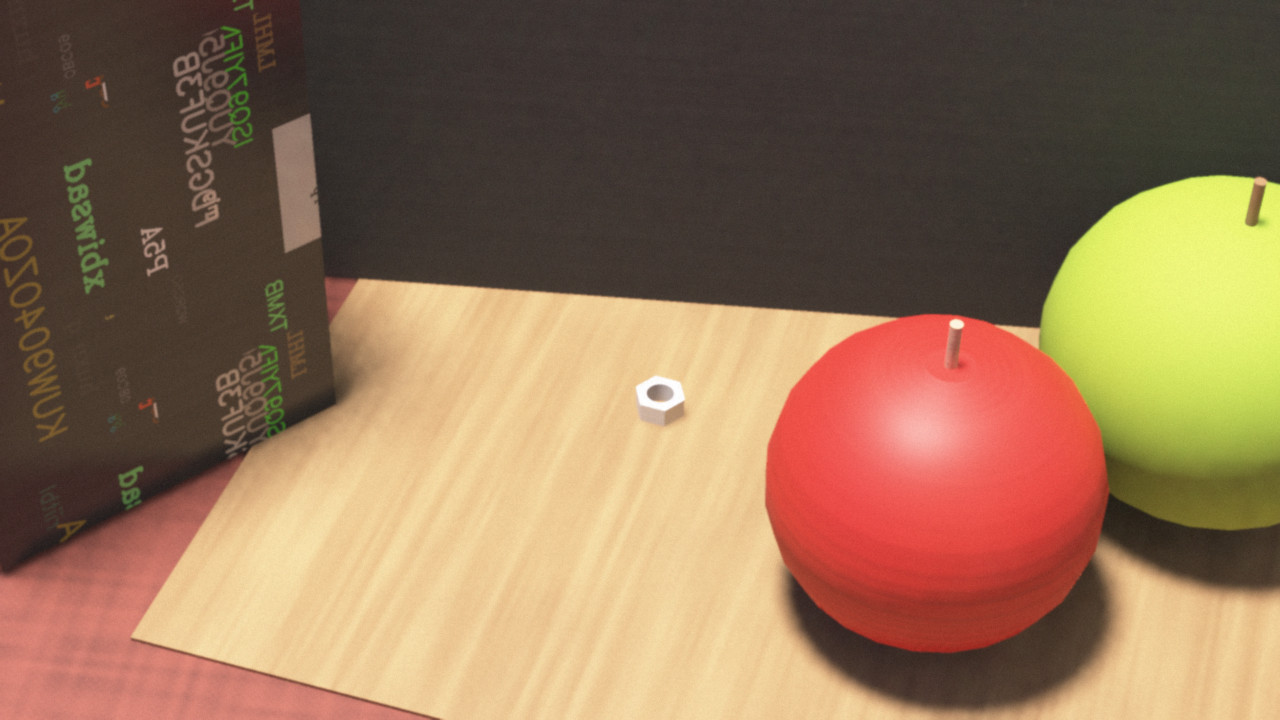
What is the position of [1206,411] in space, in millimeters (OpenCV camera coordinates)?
(108, 10, 457)

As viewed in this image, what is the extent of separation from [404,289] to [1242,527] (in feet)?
0.644

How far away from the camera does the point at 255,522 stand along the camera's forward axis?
497 mm

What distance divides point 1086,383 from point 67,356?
7.84 inches

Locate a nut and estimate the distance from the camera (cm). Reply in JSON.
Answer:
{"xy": [660, 393], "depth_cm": 52.5}

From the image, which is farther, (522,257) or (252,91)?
(522,257)

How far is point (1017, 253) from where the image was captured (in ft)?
1.750

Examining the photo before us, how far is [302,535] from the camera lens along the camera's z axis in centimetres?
49.4

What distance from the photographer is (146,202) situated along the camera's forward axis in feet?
1.496

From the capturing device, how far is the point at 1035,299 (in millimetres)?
542

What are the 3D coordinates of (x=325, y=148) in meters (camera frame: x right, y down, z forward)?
(-0.070, -0.047, 0.532)

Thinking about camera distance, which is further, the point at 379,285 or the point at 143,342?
the point at 379,285

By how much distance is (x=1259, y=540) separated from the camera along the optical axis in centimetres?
49.8

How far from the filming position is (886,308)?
54.7cm

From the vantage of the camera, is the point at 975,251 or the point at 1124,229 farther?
the point at 975,251

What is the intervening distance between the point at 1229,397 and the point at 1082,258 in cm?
4.4

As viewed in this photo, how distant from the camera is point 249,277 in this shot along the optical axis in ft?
1.590

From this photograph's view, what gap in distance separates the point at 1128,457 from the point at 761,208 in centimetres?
10.6
